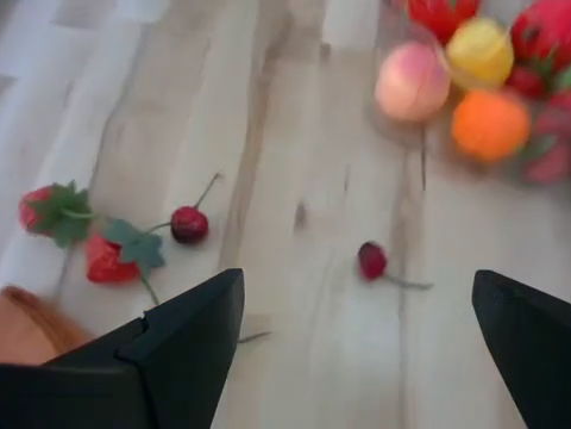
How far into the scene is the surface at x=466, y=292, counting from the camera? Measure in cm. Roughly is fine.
24 centimeters or so.

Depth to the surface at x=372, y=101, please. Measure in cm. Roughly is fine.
Its depth is about 29 centimeters.

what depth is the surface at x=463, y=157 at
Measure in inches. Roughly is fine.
It's roughly 11 inches from the lens.

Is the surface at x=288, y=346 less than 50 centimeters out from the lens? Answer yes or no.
Yes

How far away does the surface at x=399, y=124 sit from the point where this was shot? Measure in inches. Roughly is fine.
That's 11 inches.

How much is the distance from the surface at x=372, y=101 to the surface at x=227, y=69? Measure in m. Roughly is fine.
Around 0.12 meters, point to point.

